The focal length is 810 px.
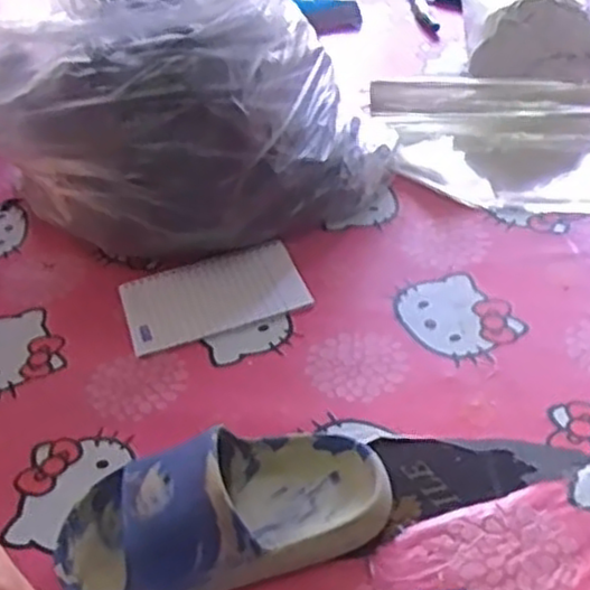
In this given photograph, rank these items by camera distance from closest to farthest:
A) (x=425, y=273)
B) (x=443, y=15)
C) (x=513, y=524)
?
(x=513, y=524) → (x=425, y=273) → (x=443, y=15)

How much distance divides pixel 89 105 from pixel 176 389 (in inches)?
8.11

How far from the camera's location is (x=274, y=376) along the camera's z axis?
21.45 inches

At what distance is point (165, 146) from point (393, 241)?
19.5 cm

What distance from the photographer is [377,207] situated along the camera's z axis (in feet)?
2.195

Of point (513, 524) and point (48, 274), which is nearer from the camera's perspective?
point (513, 524)

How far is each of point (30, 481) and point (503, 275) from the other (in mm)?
351

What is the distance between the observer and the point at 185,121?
1.826ft

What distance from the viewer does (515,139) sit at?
0.776m

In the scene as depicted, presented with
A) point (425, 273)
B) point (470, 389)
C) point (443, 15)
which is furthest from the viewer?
point (443, 15)

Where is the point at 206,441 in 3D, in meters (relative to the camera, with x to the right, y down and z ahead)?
(-0.047, 0.077, 0.431)

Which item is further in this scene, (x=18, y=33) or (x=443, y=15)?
(x=443, y=15)

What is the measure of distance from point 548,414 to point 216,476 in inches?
8.35

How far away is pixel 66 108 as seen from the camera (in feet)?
1.846

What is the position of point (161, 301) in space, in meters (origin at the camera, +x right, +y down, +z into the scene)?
(-0.100, 0.005, 0.607)

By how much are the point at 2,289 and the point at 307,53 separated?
308 mm

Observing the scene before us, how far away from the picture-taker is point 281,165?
595 millimetres

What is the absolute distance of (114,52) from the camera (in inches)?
21.05

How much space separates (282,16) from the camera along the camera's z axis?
1.929ft

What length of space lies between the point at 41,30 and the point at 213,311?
23.0 centimetres

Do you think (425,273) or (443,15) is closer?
(425,273)

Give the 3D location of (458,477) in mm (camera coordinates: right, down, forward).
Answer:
(93, 104, 474)

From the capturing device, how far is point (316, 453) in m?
0.477
